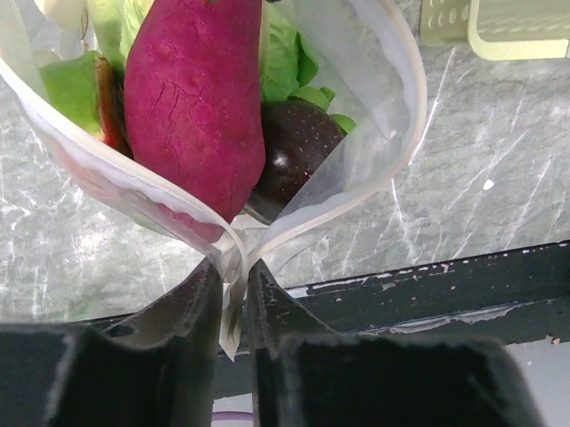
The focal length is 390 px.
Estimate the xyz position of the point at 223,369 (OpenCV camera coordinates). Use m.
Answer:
(-0.064, 0.162, 0.393)

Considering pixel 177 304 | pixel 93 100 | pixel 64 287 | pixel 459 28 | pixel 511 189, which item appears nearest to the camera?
pixel 177 304

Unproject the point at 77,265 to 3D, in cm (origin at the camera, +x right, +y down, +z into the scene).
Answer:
(-19.2, 4.8, 33.9)

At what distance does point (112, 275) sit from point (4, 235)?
101 millimetres

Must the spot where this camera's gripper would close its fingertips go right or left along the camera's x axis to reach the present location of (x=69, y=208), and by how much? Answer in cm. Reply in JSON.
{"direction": "left", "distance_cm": 16.9}

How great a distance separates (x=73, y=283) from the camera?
0.344 meters

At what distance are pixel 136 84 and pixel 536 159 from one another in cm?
36.7

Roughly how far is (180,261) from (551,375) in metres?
0.442

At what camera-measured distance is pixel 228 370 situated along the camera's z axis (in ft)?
1.293

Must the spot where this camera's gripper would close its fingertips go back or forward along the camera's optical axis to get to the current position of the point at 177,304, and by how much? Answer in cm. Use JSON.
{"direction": "back", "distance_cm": 5.7}

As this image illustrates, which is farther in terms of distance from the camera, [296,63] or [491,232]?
[491,232]

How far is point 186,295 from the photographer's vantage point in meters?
0.098

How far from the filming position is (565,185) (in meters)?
0.385

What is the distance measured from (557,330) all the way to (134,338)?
0.503 metres

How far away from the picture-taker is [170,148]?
0.134m

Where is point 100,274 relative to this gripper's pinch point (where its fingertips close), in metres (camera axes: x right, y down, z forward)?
(-0.154, 0.039, 0.197)

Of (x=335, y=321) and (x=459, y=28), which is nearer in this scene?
(x=459, y=28)

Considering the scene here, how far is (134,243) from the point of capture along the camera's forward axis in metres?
0.340

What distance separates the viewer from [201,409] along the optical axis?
90mm

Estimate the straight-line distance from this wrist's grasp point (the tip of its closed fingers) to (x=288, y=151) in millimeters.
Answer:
56

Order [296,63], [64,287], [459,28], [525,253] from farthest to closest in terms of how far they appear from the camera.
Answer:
1. [525,253]
2. [64,287]
3. [459,28]
4. [296,63]

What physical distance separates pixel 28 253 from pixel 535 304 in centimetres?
50.8

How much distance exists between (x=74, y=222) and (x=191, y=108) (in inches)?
9.83

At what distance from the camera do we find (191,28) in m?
0.136

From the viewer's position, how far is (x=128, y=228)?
13.13 inches

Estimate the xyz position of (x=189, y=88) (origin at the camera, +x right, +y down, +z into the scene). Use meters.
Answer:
(-0.034, -0.044, 0.133)

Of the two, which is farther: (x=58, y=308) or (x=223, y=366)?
(x=223, y=366)
